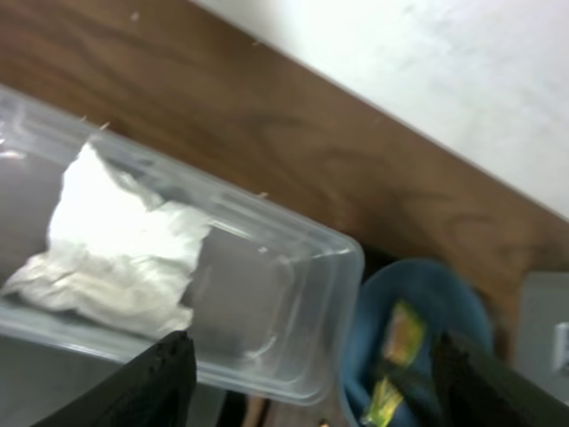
Query: Depth to the surface at [263, 278], please. (Unit: centimetres)
Result: The camera is 38.9 centimetres from the surface at [263, 278].
Query: What is the Euclidean distance between the surface at [184, 136] and the surface at [407, 312]? (Unit: centimetres)
Result: Looks like 31.3 centimetres.
Query: What depth does the camera see the surface at [189, 161] at? (Unit: centimetres)
Result: Estimated at 38.9 centimetres.
